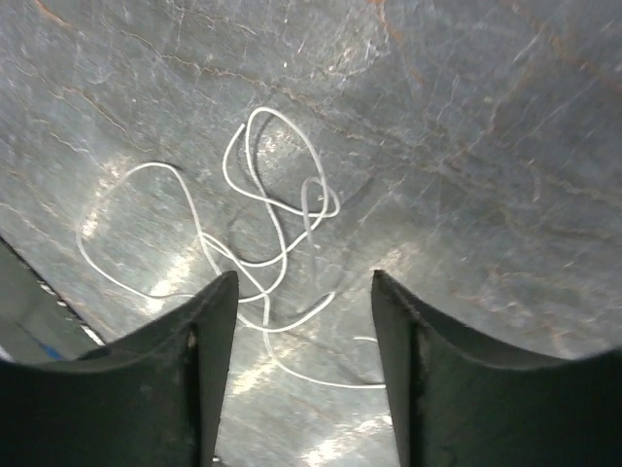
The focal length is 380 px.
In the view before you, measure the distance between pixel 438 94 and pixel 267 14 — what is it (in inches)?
3.23

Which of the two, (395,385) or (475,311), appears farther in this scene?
(475,311)

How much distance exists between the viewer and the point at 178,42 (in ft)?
0.605

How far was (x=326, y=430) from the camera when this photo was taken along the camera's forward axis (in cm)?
24.2

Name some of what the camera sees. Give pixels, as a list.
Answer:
- cable [277, 226]

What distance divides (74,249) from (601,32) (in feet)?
1.023

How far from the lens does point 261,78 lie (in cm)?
17.6

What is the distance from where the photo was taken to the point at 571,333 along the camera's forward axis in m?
0.166

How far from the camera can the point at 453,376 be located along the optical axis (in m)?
0.067

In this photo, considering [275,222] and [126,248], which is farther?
[126,248]

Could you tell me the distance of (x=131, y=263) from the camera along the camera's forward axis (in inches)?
9.92

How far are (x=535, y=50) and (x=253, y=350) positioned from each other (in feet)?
0.690

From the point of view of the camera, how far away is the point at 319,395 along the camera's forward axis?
23.3cm

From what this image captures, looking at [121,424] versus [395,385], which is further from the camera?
[395,385]

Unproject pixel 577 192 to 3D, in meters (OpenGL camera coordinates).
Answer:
(0.105, 0.016, -0.147)

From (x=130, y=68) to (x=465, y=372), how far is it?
21.3 centimetres

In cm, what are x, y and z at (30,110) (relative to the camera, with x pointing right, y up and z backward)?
(-17.6, 7.8, -23.6)

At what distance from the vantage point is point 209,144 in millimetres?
198
